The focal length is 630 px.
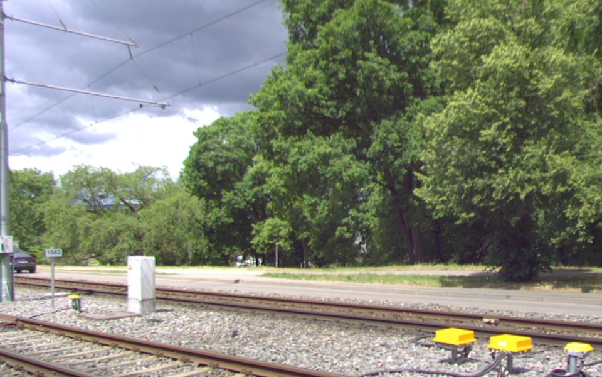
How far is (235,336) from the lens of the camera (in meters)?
9.84

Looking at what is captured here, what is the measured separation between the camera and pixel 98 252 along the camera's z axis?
5671cm

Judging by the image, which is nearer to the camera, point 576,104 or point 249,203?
point 576,104

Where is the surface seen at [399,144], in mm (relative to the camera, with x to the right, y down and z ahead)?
(4642, -1995, 29380)

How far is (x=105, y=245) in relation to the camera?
67.3 m

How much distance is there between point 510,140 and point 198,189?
172 ft

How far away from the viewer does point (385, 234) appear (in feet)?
151

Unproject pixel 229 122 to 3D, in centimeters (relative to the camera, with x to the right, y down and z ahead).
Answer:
(-736, -668, 6898)

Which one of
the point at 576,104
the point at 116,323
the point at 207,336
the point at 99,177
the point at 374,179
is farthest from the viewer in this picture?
the point at 99,177

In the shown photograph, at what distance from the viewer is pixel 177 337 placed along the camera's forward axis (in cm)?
1022

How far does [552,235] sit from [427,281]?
806cm

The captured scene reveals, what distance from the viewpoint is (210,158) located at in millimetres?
65172

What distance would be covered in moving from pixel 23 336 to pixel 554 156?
13.2 m

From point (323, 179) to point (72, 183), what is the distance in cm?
3747

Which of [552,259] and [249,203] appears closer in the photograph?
[552,259]

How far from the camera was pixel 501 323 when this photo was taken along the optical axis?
10.1 m

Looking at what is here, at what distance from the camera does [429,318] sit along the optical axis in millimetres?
11333

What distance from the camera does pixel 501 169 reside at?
1630cm

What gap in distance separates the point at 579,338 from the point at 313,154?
23.3 m

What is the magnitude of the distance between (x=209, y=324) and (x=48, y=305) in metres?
7.50

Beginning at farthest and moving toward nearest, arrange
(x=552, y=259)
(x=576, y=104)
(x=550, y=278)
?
1. (x=550, y=278)
2. (x=552, y=259)
3. (x=576, y=104)

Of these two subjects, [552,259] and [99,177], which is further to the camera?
[99,177]

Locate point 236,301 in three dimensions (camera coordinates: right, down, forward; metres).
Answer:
(-1.65, 2.89, 16.52)
